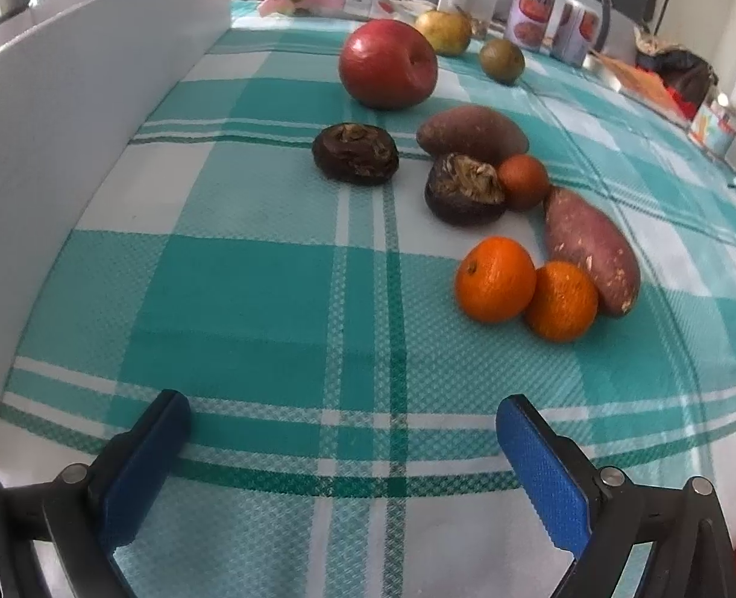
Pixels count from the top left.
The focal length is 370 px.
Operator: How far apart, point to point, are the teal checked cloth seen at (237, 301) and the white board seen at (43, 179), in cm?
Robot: around 10.9 centimetres
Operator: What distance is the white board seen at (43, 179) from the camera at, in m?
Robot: around 0.111 metres
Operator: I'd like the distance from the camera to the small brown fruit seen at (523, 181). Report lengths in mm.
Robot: around 175 millimetres
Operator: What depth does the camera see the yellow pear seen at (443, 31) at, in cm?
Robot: around 31.7 centimetres
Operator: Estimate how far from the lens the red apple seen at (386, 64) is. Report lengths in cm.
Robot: around 20.0 centimetres
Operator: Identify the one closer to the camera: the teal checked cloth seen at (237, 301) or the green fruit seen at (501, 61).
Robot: the teal checked cloth
